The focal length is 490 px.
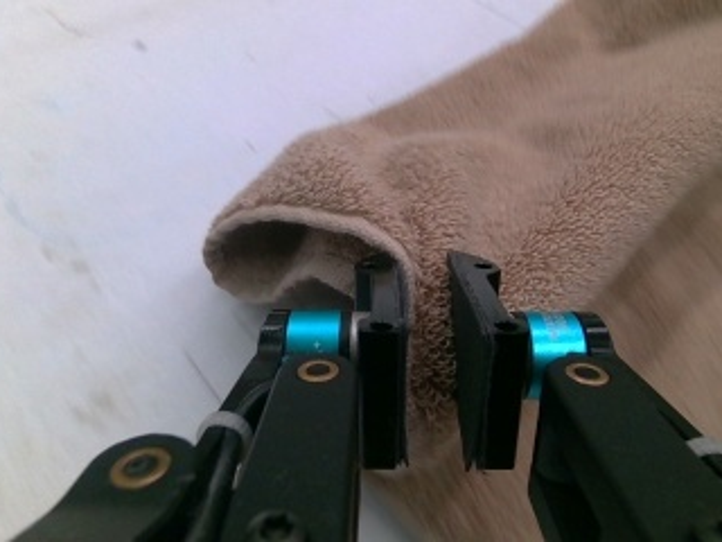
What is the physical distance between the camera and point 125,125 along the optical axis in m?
0.22

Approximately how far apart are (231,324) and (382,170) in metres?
0.07

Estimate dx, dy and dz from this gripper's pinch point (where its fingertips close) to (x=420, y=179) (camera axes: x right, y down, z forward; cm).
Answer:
(0.3, -3.2, 1.7)

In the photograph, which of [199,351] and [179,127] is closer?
[199,351]

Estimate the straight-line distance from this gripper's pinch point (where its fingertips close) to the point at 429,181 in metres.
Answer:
0.04

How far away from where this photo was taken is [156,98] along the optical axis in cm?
23.4

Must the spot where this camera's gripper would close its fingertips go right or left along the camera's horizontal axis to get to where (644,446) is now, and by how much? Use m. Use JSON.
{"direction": "right", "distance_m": 0.020}

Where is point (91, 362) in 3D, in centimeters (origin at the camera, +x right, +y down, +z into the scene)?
(-8.4, 2.9, 15.5)

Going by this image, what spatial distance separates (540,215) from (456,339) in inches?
2.37

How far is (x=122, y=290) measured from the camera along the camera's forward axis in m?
0.17

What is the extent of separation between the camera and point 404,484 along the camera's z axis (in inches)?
5.41

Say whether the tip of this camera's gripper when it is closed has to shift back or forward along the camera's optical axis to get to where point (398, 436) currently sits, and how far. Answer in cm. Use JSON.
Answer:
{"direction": "back", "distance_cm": 2.9}

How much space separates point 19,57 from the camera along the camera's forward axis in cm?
24.7

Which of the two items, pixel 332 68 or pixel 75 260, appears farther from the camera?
pixel 332 68

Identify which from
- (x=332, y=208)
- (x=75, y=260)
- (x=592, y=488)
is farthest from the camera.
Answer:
(x=75, y=260)

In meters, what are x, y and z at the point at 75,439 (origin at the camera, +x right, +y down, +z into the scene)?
(-0.081, 0.048, 0.141)

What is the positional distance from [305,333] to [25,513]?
0.341 ft

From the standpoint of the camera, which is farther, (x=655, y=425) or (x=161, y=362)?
(x=161, y=362)

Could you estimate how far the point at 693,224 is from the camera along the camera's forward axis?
20.0cm

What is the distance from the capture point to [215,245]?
5.18 inches

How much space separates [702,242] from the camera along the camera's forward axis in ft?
0.64

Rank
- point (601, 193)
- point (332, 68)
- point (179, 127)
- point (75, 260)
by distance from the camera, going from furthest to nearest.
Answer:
1. point (332, 68)
2. point (179, 127)
3. point (75, 260)
4. point (601, 193)

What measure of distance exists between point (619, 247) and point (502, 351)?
8.0cm

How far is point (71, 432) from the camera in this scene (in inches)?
5.59

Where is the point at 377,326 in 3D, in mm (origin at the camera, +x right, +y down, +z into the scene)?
(3, 9, 82)

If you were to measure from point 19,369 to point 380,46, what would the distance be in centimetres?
22.5

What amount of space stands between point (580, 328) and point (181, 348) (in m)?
0.12
